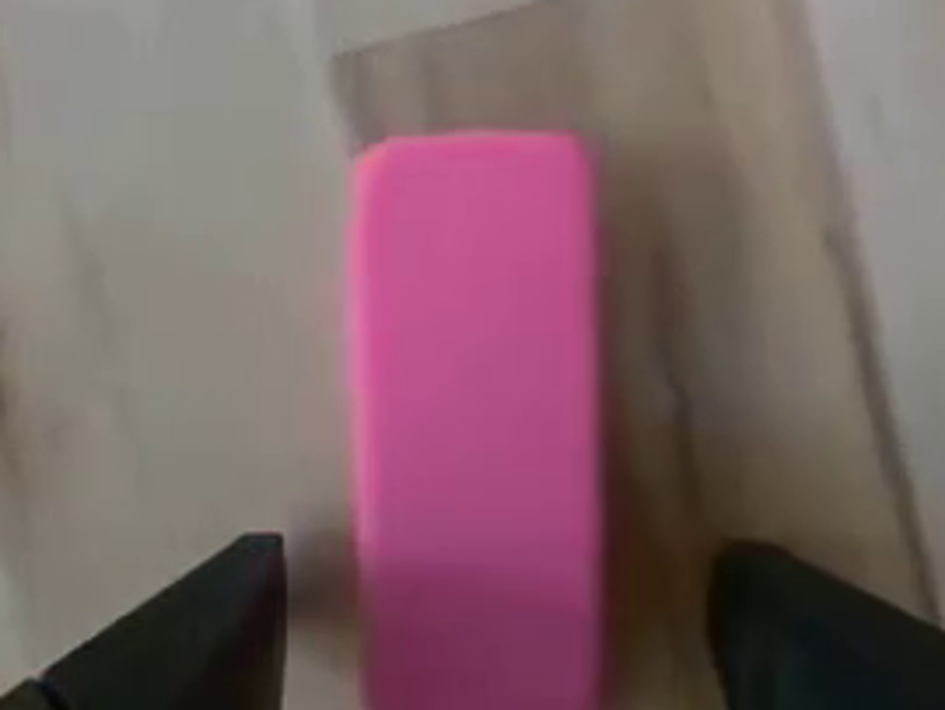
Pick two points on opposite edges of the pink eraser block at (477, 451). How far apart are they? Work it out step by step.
True size ≈ 2.1 cm
Endpoints: (356, 454), (598, 449)
Apparent size = √((598 − 356)² + (454 − 449)²) = 242 px
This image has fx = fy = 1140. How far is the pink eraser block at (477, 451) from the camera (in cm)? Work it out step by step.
Distance = focal length × true size ÷ apparent size = 1140 × 2.1 ÷ 242 = 9.9 cm
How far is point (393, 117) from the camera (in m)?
0.107
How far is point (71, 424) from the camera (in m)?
0.111
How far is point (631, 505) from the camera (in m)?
0.109
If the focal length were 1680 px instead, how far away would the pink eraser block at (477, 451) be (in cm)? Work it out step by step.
Distance = focal length × true size ÷ apparent size = 1680 × 2.1 ÷ 242 = 14.6 cm
